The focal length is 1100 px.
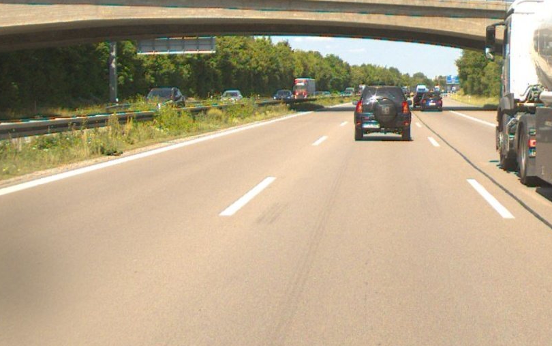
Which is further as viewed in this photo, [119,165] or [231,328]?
[119,165]

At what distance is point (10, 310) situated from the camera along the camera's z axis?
804 centimetres

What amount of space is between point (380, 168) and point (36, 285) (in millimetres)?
13882

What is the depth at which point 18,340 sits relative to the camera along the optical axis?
7207 millimetres

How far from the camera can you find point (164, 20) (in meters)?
72.0

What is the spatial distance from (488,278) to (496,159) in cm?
1655

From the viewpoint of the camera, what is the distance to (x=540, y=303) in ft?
26.3

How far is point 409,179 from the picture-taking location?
63.6 feet

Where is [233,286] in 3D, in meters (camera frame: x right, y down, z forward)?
(-0.32, 0.84, 8.81)

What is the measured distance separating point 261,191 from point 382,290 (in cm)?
862

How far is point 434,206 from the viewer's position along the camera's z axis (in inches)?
588

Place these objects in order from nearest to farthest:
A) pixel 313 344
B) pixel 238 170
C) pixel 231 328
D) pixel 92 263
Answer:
1. pixel 313 344
2. pixel 231 328
3. pixel 92 263
4. pixel 238 170

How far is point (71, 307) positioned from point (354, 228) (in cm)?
496

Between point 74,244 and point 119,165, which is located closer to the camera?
point 74,244

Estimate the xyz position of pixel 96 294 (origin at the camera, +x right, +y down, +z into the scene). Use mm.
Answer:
(-1343, 863, 8631)

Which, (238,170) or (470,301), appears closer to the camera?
(470,301)

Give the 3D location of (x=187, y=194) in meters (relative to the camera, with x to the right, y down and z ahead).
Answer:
(-1.30, 0.30, 16.69)

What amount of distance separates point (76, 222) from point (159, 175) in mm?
6939

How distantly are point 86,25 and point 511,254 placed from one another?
62.4 m

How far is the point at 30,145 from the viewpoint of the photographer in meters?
25.3

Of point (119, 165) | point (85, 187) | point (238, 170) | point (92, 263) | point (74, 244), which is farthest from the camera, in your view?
point (119, 165)

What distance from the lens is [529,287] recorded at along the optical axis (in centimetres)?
868

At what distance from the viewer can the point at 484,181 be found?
754 inches
